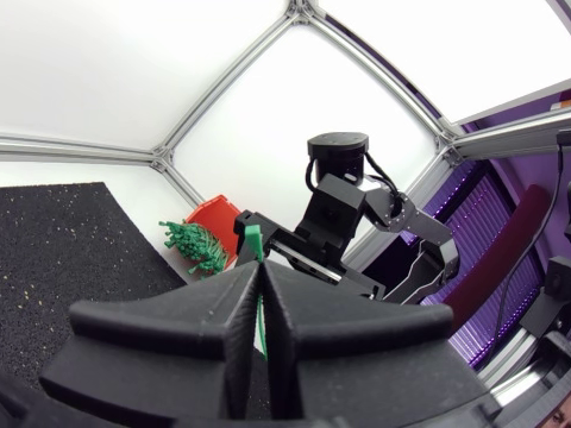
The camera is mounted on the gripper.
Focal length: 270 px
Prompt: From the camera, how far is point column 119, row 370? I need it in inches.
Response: ~1.2 in

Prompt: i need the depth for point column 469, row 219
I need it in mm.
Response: ~2377 mm

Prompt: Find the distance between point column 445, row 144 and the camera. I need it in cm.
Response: ~76.4 cm

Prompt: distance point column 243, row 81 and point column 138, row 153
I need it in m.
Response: ~0.426 m

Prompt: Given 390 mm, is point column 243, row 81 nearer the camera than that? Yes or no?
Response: No

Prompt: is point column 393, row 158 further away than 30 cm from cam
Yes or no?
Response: Yes

